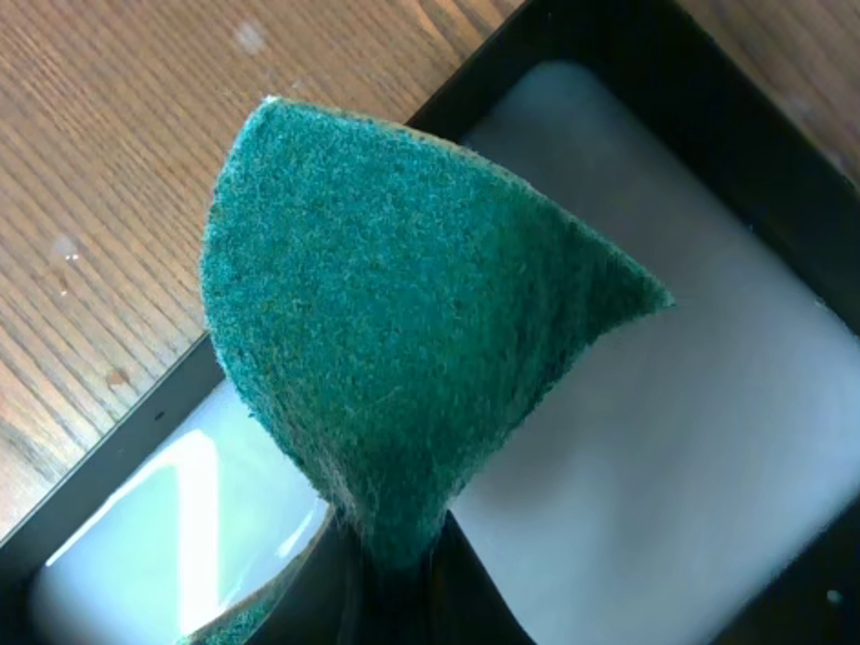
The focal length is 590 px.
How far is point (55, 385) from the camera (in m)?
0.190
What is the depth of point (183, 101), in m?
0.186
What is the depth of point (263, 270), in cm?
8.2
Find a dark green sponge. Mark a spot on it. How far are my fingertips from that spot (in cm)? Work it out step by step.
Where the fingertips would meet: pixel (386, 538), depth ~ 9.5 cm
Dark green sponge: pixel (414, 290), depth ~ 8.0 cm
Ahead = object depth - fingertip depth = 8.0 - 9.5 = -1.5 cm
Right of the fingertips ~ 0.4 cm
Down from the fingertips ~ -3.9 cm
Straight-line distance = sqrt(ahead**2 + right**2 + down**2) = sqrt((-1.5)**2 + 0.4**2 + (-3.9)**2) = 4.2 cm
